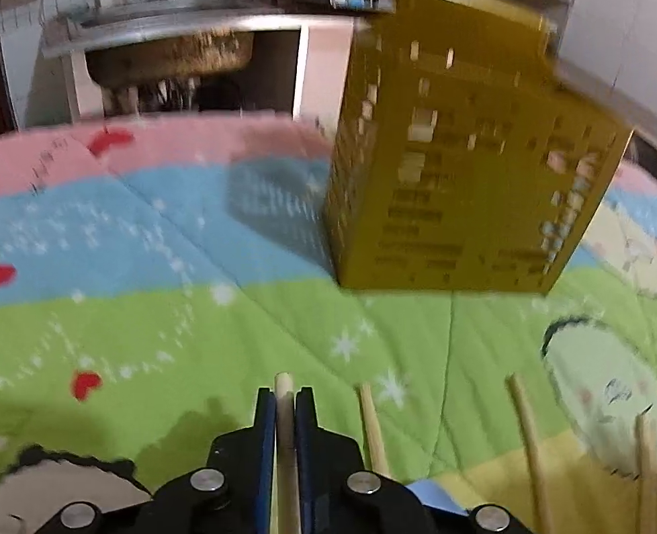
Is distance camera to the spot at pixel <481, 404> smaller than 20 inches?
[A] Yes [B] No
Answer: [A] Yes
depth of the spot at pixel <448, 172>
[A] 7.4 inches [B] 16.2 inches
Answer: [A] 7.4 inches
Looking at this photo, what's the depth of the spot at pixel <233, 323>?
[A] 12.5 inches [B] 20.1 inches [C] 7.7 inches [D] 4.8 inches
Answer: [C] 7.7 inches
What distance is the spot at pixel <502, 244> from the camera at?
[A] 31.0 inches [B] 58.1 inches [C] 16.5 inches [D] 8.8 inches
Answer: [D] 8.8 inches
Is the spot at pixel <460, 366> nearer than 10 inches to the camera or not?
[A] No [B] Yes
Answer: [B] Yes
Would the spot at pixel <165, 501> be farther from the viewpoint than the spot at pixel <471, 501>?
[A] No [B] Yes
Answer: [A] No
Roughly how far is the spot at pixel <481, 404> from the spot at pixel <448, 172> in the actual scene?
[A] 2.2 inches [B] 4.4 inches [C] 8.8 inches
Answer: [B] 4.4 inches
